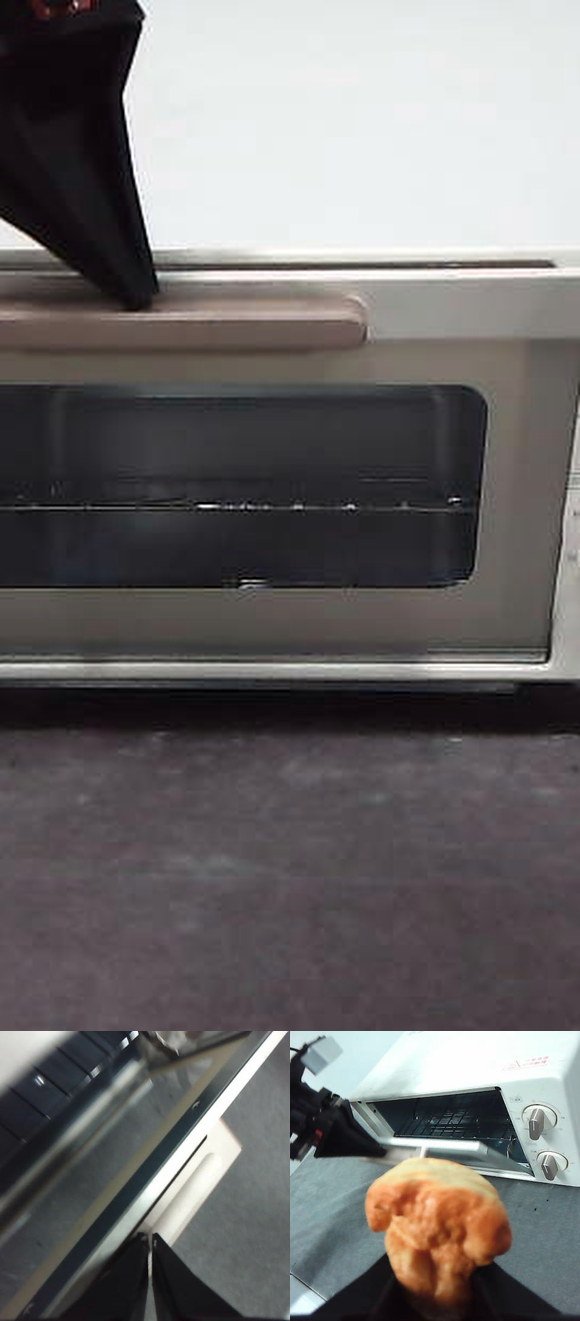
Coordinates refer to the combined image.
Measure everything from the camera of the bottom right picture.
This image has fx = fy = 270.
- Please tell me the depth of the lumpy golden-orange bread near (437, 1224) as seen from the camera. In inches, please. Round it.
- 3 in.
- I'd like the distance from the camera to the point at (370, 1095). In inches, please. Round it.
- 17 in.
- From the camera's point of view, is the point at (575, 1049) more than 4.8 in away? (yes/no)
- Yes.
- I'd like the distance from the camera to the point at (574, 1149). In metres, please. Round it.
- 0.32 m.
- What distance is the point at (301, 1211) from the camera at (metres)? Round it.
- 0.70 m.
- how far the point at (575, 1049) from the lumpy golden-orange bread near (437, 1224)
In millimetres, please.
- 272 mm.
